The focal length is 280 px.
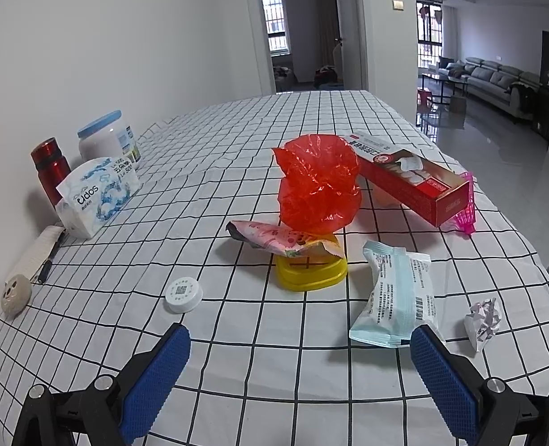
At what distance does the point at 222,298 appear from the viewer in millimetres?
258

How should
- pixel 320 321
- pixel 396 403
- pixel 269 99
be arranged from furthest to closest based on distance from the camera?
pixel 269 99
pixel 320 321
pixel 396 403

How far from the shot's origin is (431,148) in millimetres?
466

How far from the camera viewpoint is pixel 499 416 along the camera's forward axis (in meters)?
0.039

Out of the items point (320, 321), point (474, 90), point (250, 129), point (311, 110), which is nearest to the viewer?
point (320, 321)

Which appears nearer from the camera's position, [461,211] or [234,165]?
[461,211]

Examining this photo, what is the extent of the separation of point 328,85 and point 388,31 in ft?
6.124

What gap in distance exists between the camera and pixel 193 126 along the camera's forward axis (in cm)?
83.6

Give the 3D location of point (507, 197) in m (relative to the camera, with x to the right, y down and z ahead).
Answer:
(1.672, -0.239, 1.459)

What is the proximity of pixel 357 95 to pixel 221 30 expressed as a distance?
145.9 cm

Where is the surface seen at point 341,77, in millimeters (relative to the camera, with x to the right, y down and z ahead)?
(839, -1970, 3220)

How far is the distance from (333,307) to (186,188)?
346 millimetres

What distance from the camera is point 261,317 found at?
23.2 centimetres

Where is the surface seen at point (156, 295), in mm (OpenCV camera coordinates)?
(-132, 76, 274)

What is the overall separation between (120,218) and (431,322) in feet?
1.580

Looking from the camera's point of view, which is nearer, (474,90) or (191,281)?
(191,281)

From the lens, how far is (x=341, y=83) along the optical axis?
128.50 inches

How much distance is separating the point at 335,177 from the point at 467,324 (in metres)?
0.175

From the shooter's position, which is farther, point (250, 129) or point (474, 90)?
point (474, 90)

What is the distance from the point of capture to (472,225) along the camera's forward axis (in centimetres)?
26.0

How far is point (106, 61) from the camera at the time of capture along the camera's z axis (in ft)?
2.088

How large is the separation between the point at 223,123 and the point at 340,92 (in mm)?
484

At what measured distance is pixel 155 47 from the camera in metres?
0.901
